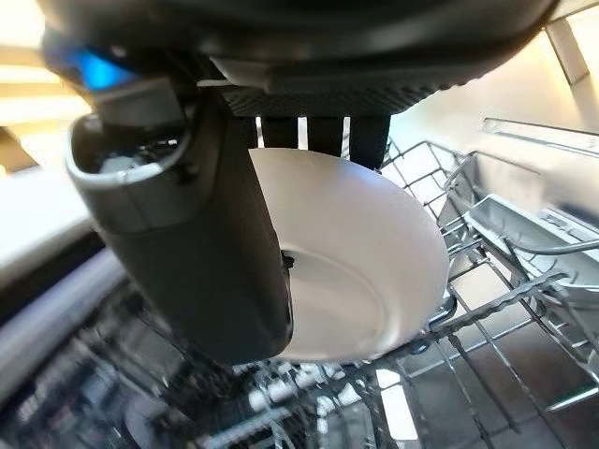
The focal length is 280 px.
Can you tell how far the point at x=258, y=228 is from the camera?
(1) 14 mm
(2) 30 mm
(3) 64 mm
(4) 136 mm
3
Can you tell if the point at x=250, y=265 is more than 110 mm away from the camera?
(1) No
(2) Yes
1
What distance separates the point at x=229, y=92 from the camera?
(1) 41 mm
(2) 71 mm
2
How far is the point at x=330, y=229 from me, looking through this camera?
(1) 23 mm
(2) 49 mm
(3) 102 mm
3
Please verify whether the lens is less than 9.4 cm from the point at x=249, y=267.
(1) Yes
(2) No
1
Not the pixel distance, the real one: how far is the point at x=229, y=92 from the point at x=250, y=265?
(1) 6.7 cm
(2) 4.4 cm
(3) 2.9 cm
2
